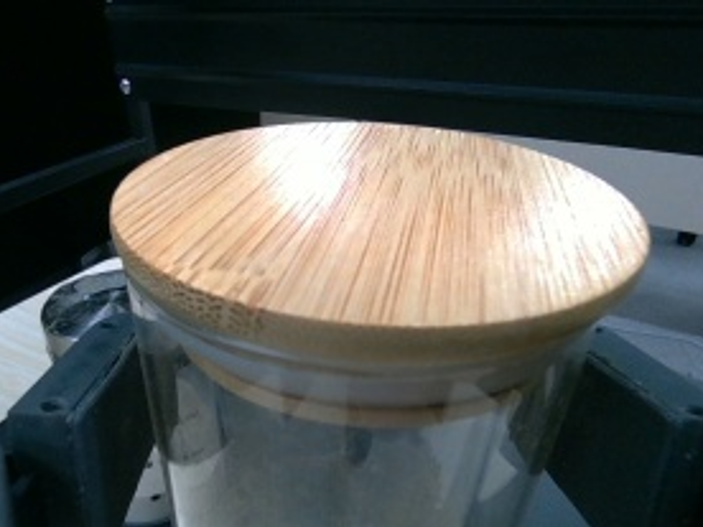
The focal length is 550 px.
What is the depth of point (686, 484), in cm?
6.9
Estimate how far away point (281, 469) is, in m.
0.06
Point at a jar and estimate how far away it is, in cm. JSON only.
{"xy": [378, 268], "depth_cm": 5.8}
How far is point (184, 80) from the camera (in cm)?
31.3
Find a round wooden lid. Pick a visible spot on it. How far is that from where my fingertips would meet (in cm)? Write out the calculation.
Where the fingertips would meet: at (333, 348), depth ≈ 11.2 cm
Round wooden lid: at (352, 243), depth ≈ 6.3 cm
Ahead = object depth − fingertip depth = 6.3 − 11.2 = -4.9 cm
Right of the fingertips ≈ -0.2 cm
Down from the fingertips ≈ -1.6 cm
Distance = √(ahead² + right² + down²) = √((-4.9)² + (-0.2)² + (-1.6)²) = 5.2 cm
